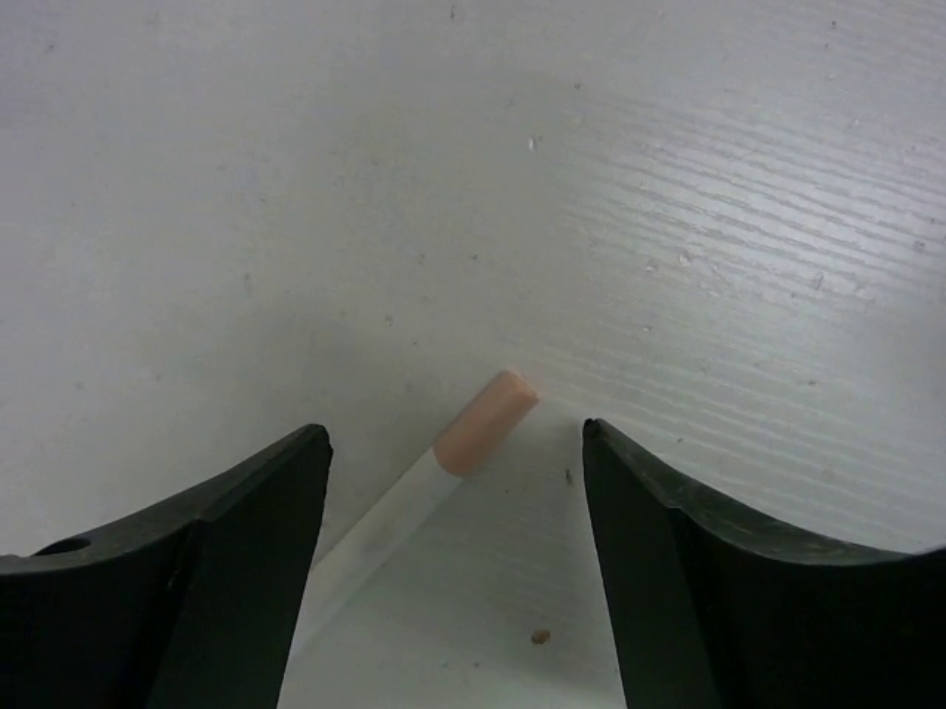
Measured across, the peach cap at pixel (479, 427) comes to 13 mm.
The longest measurement of the peach cap at pixel (479, 427) is around 33 mm.
